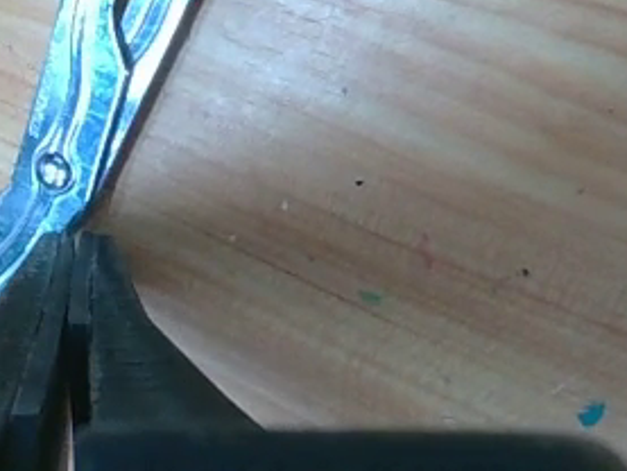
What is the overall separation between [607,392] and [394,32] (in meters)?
0.05

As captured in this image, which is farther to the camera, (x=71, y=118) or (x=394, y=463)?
(x=71, y=118)

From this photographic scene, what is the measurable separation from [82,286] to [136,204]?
31 millimetres

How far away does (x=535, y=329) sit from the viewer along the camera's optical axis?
12.8 cm

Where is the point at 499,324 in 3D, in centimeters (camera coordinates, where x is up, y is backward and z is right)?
(-1.1, -12.9, 2.2)

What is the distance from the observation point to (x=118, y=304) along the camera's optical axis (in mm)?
109

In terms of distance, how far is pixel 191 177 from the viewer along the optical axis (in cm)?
13.9

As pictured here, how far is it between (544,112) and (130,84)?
0.05 m

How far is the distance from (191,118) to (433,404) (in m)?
0.05

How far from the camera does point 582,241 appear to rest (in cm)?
12.2

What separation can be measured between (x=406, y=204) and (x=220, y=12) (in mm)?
35

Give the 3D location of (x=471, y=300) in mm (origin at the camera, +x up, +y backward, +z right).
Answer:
(-8, -130, 19)

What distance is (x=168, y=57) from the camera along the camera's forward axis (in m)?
0.13

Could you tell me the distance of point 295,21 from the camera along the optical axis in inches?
4.91

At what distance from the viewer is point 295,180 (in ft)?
0.43

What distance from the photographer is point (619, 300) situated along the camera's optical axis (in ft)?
0.40

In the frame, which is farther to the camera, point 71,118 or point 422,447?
point 71,118

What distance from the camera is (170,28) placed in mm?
128

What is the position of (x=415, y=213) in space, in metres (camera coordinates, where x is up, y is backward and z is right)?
(0.003, -0.128, 0.012)

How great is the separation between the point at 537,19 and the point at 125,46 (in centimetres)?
5.4
